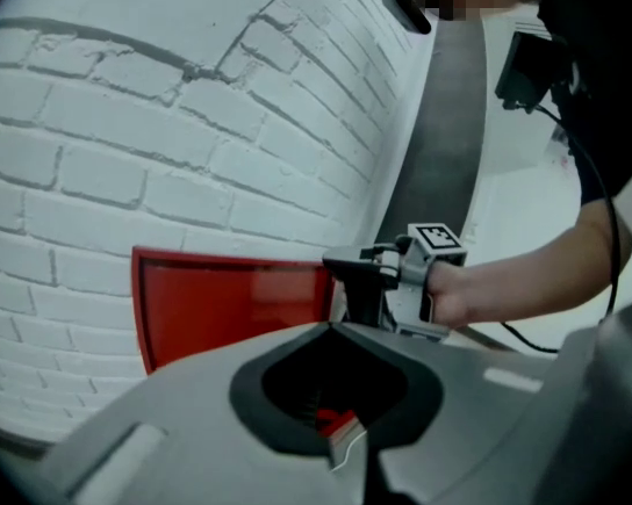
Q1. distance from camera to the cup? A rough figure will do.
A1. I don't see any cup in this image.

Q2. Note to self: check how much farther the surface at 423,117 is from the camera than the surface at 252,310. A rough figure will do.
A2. 12 cm.

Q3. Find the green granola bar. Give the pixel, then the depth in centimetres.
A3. There isn't a green granola bar in this view.

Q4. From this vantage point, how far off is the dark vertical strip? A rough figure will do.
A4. 36 cm.

